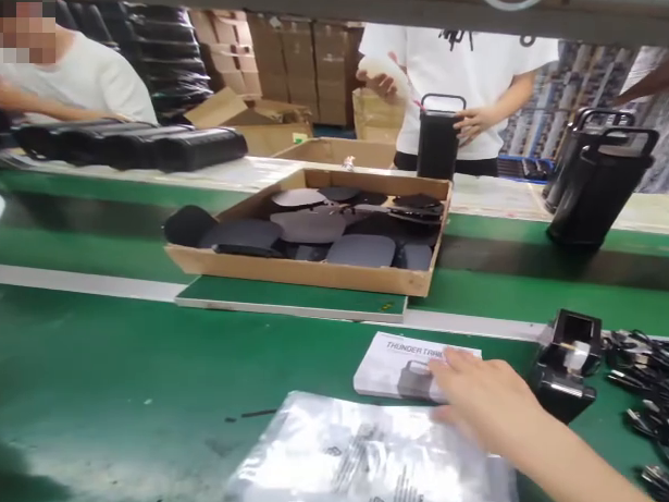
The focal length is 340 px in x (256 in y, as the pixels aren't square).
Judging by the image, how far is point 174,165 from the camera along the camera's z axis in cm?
104.6

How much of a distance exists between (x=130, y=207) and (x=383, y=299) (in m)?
0.951

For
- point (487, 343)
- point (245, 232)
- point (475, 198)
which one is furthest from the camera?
point (475, 198)

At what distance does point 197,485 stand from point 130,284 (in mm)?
329

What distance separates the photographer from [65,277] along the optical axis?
0.522 metres

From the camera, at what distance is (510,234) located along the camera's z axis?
102.7 centimetres

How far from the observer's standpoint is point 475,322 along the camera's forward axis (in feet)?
1.380

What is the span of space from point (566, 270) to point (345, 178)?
1.831ft

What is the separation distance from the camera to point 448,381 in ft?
0.846

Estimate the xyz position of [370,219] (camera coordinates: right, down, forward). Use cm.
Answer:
(6.0, -6.5, 55.3)

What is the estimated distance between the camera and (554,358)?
0.978 feet

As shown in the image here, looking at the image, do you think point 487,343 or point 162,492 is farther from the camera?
point 487,343

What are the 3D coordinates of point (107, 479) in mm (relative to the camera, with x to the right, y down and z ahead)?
(-174, 242, 313)

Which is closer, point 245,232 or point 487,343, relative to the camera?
point 487,343

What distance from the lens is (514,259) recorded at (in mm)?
1067

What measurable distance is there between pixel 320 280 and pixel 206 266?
156mm

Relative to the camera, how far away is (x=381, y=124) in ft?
6.195

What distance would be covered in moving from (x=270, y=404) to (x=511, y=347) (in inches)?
10.92

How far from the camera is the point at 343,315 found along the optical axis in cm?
43.5

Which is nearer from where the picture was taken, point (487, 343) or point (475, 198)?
point (487, 343)

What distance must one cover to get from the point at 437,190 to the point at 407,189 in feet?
0.222

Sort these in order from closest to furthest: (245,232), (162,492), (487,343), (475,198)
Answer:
(162,492)
(487,343)
(245,232)
(475,198)

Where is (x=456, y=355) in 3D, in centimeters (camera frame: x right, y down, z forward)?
(12.2, 14.1, 31.8)
